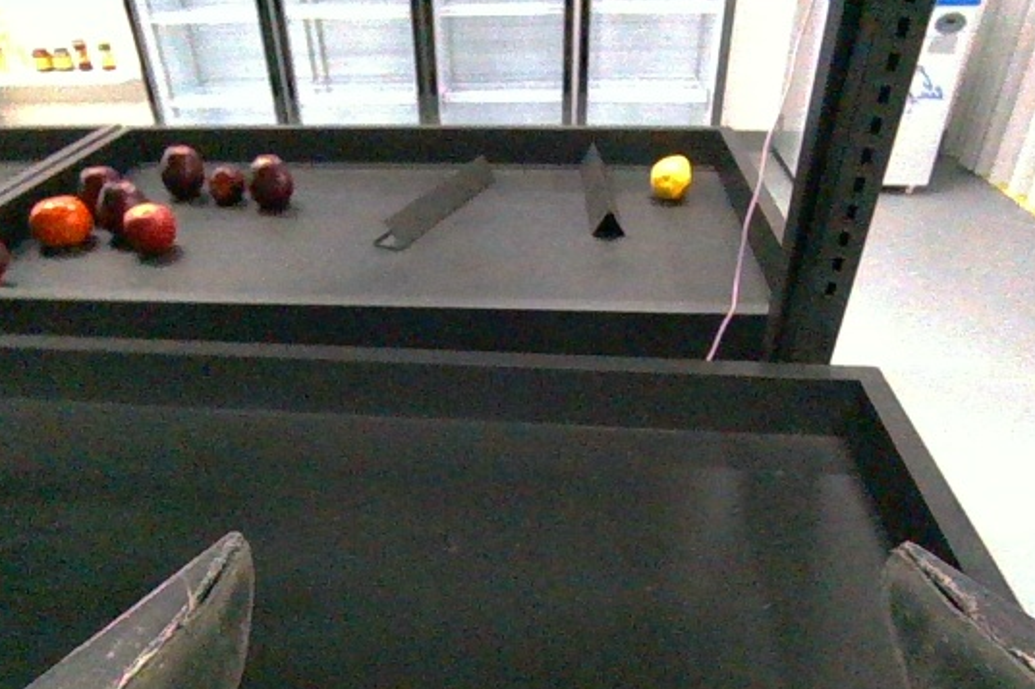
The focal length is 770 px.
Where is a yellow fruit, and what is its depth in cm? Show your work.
Location: (669, 176)
Opposite edges: (671, 155), (671, 203)
Size in pixels = 203 - 155 = 48 px
Physical size ≈ 8.2 cm
Distance from the camera = focal length * physical size / size in pixels = 770 * 8.2 / 48 = 131.5 cm
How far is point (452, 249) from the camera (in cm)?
116.2
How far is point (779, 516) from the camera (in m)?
0.681
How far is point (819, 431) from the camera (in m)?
0.777
